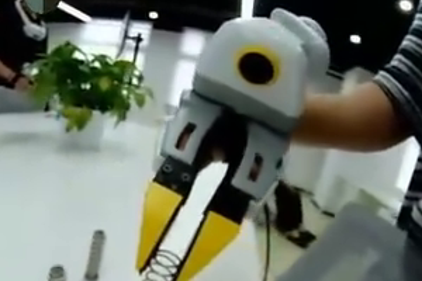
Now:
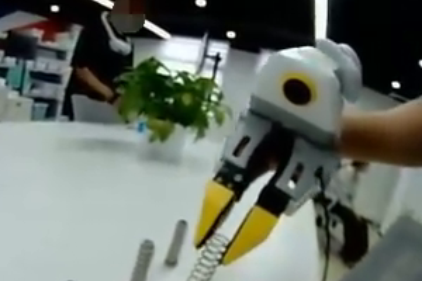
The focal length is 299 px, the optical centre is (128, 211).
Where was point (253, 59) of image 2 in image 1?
[177, 39]
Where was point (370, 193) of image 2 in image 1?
[301, 159]
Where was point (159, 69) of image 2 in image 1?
[75, 53]
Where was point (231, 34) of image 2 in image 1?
[153, 14]
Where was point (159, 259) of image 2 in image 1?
[76, 277]
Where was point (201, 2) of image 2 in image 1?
out of view
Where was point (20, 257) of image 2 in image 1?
out of view
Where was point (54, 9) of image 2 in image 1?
out of view
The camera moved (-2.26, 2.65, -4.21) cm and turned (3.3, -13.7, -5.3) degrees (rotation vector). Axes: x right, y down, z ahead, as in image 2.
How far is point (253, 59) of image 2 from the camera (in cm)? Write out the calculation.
Same point in image 1: (177, 39)
Lens distortion: too large to triangulate
Estimated depth: about 408.8 cm
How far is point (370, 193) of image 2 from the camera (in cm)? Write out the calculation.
Same point in image 1: (301, 159)
Lens distortion: too large to triangulate
Estimated depth: about 347.3 cm
